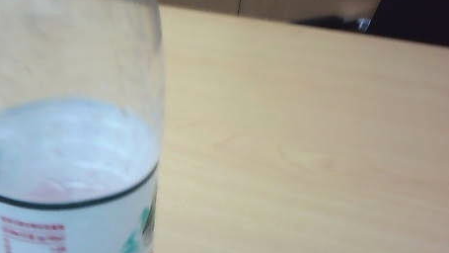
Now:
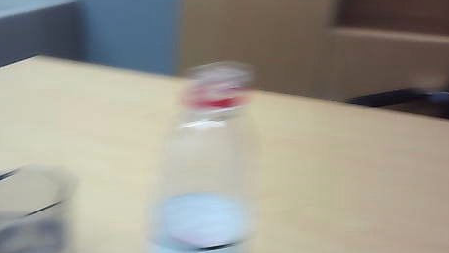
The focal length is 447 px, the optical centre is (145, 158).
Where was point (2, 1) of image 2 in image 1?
out of view
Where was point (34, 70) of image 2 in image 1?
out of view
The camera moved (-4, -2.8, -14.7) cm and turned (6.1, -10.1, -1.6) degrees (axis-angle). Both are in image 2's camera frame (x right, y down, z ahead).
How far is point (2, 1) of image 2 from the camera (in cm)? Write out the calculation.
In image 1: out of view, so can't triangulate
Depth by eye ≈ 236.3 cm
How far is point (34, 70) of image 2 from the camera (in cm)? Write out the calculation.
In image 1: out of view, so can't triangulate
Depth by eye ≈ 108.8 cm
